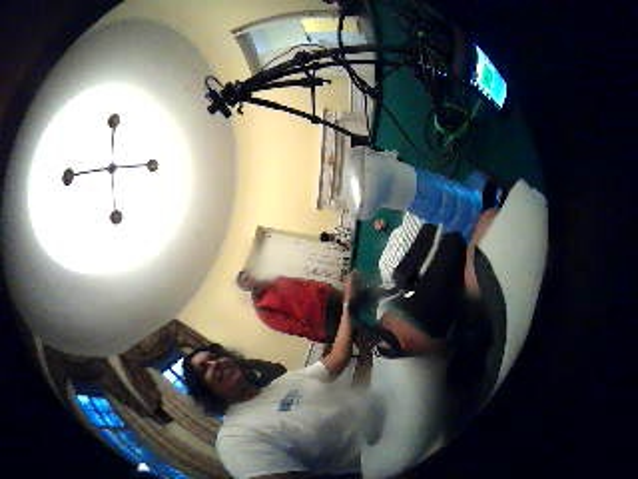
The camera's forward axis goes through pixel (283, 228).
Tell me the distance from the viewpoint to pixel (337, 152). Answer in feet. -> 7.9 ft
camera to pixel (331, 220) distance pls
Answer in feet. -> 9.9 ft
Report the depth value at pixel (164, 256). Answer in feet. -> 8.3 ft
What distance is pixel (254, 126) from the camera at, in feet? -> 10.0 ft
What is the distance between the camera and pixel (258, 156), in feet? -> 10.6 ft
Judging by depth only, is pixel (224, 338) nearer to the viewer than pixel (208, 212)? Write 1 for yes and 0 for no. -> 1
